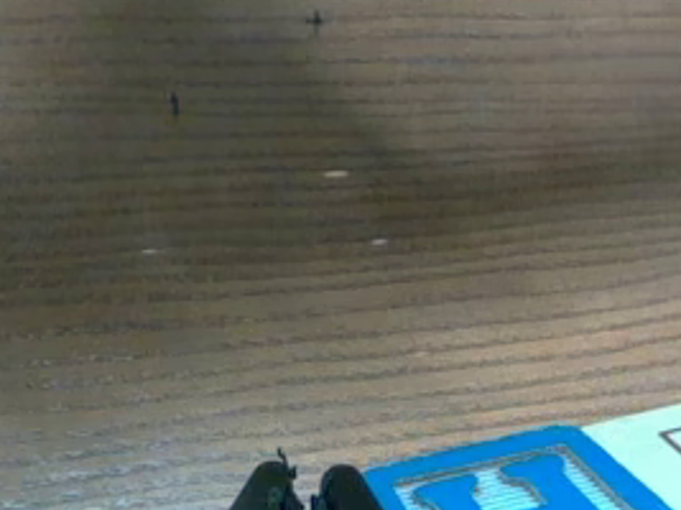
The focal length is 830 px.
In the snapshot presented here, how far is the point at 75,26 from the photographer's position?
16.7cm

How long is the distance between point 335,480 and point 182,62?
0.11 metres

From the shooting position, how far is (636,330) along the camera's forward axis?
0.670ft

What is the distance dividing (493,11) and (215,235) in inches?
3.46

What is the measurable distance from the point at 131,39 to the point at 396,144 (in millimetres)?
62

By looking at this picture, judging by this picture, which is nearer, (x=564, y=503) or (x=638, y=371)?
(x=564, y=503)

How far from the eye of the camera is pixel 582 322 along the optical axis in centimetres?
19.9

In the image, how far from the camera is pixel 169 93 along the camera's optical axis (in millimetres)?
172

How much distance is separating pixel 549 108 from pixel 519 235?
33mm

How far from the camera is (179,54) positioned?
17.4cm

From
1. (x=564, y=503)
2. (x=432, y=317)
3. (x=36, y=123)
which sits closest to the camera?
(x=564, y=503)

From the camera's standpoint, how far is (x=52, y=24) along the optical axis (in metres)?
0.17

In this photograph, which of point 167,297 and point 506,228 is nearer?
point 167,297

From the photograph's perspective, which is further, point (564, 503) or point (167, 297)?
point (167, 297)

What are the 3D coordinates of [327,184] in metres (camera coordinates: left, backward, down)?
(0.003, -0.182, -0.016)

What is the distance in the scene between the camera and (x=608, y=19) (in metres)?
0.21

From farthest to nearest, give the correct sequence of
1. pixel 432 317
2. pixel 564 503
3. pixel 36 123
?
pixel 432 317, pixel 36 123, pixel 564 503

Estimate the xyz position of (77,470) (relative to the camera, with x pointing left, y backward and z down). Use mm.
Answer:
(51, -160, 42)

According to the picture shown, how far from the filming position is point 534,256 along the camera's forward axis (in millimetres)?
197

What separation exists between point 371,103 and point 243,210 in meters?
0.04

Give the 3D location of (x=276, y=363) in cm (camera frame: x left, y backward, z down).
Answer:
(1.4, -17.5, 2.3)

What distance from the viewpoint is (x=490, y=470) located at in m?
0.10
